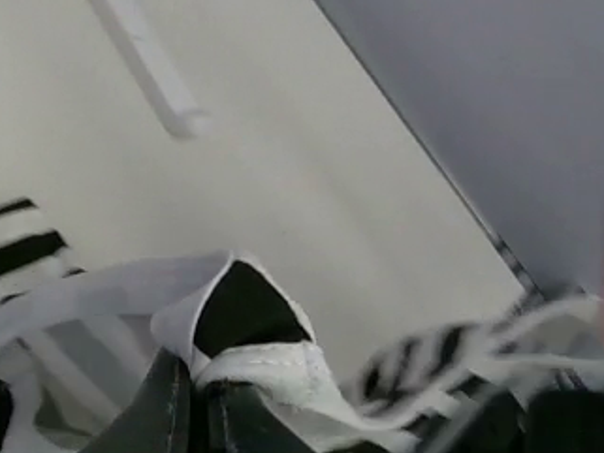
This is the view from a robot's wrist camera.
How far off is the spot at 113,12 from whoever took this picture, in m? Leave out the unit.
0.616
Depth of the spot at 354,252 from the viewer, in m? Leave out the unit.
0.679
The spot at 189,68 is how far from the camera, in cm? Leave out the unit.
65.9
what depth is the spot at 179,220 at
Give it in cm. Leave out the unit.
57.9
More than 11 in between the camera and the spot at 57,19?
yes
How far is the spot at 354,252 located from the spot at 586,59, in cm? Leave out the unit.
30.7
